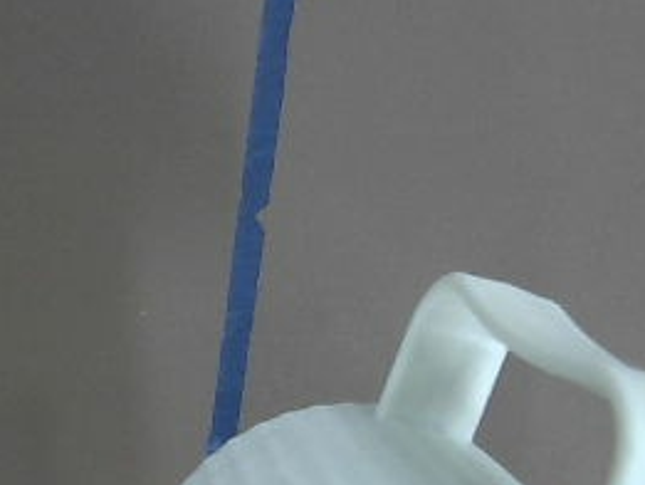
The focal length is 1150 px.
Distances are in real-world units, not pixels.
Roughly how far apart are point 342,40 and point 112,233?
0.307ft

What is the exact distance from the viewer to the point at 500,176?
0.388m

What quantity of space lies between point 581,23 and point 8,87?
0.181 m

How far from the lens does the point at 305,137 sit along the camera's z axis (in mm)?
370

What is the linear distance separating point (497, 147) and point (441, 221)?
30 millimetres

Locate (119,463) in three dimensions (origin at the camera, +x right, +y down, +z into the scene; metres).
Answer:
(-0.068, 0.075, 0.382)

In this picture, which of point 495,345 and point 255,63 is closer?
point 495,345

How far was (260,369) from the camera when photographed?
0.385 meters

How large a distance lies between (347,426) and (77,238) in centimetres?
18.9

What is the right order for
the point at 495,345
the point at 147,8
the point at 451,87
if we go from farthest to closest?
the point at 451,87, the point at 147,8, the point at 495,345

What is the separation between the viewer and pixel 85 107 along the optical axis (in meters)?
0.352

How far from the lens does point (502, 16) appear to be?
0.375 m

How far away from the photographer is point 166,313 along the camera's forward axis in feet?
1.225

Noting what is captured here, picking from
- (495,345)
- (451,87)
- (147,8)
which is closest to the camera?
(495,345)

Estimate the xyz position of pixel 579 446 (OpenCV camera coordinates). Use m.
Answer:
(0.090, 0.073, 0.418)

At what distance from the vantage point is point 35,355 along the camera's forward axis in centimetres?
36.7

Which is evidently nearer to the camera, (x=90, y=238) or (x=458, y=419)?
(x=458, y=419)

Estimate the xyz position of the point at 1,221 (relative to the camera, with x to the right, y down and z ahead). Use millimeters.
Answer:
(-101, -7, 354)

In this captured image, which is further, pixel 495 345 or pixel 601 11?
pixel 601 11

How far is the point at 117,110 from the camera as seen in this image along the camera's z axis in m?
0.355

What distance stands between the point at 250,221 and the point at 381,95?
0.057m

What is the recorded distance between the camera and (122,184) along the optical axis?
1.182ft

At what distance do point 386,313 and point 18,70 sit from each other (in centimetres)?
14.4
